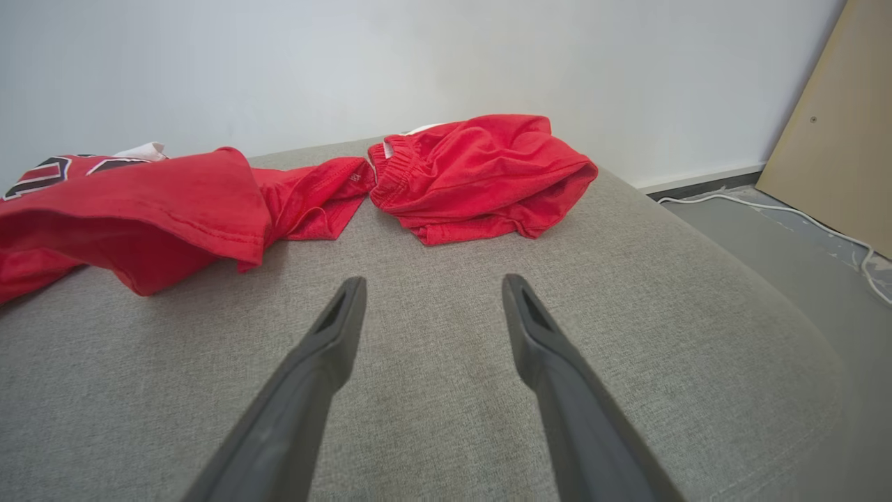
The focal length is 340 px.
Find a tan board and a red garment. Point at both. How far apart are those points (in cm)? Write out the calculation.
Tan board: pixel (816, 175), depth ≈ 73.6 cm
Red garment: pixel (481, 178), depth ≈ 23.6 cm
Offset in the image plane ≈ 83.8 cm
Depth offset = 73.6 - 23.6 = 50.0 cm
Total distance = sqrt(offset in the image plane^2 + depth offset^2) = sqrt(83.8^2 + 50.0^2) = 97.6 cm
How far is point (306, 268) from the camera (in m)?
0.235
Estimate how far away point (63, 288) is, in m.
0.224
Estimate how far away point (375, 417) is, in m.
0.167
